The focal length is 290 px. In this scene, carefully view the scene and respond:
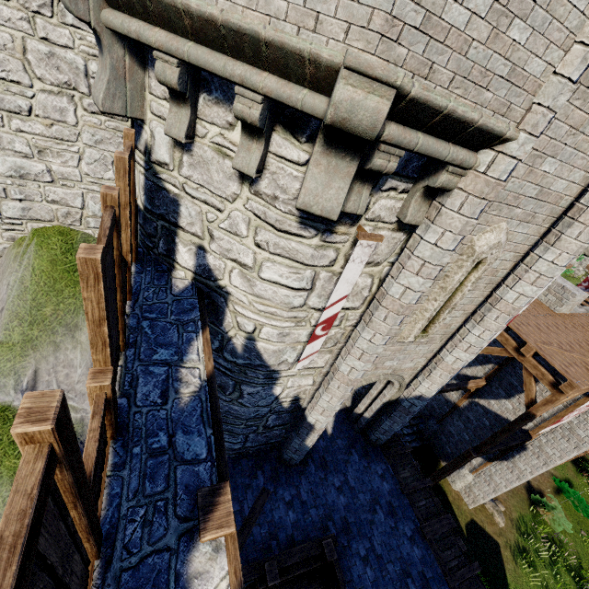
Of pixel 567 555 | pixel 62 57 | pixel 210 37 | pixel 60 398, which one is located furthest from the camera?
pixel 567 555

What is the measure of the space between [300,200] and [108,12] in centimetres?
289

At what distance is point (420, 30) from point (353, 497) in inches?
373

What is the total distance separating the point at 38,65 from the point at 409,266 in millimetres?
6805

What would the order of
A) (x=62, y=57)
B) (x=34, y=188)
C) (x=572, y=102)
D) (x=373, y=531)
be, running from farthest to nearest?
(x=373, y=531)
(x=34, y=188)
(x=62, y=57)
(x=572, y=102)

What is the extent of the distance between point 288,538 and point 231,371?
4467 millimetres

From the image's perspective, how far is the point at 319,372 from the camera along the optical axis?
20.6 feet

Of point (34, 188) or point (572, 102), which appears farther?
point (34, 188)

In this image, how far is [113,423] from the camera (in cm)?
273

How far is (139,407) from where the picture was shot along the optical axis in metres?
3.21

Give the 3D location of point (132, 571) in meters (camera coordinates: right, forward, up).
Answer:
(-1.25, 2.27, -2.13)

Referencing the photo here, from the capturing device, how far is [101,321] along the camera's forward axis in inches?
84.4

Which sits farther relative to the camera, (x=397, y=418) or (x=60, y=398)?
(x=397, y=418)

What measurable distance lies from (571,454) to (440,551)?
7815 mm

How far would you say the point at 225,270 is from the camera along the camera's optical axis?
4.61 meters

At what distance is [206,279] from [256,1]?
11.4 feet

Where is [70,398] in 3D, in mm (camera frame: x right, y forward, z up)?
(-4946, 6500, -2305)

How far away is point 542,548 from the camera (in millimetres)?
13367

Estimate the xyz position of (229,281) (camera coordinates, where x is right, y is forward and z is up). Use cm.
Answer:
(-103, 467, 21)

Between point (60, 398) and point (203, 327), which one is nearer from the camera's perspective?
point (60, 398)

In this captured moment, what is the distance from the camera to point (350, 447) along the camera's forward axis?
905 centimetres

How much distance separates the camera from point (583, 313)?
42.0ft

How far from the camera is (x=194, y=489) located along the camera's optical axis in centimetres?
279
